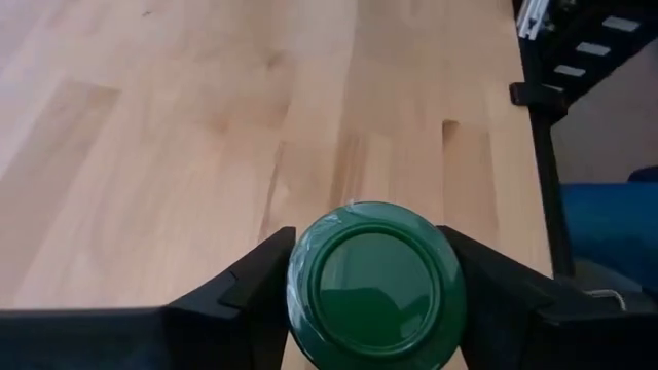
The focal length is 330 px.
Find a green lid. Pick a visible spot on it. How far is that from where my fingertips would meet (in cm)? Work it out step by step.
Where the fingertips would meet: pixel (362, 246), depth ~ 11.0 cm
Green lid: pixel (375, 290), depth ~ 7.9 cm
Forward = object depth - fingertip depth = 7.9 - 11.0 = -3.1 cm
Right of the fingertips ~ 0.0 cm
Down from the fingertips ~ 0.5 cm
Straight-line distance = sqrt(forward**2 + right**2 + down**2) = sqrt((-3.1)**2 + 0.0**2 + 0.5**2) = 3.1 cm
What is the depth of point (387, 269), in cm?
8.0
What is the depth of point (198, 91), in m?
0.29
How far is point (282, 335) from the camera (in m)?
0.09
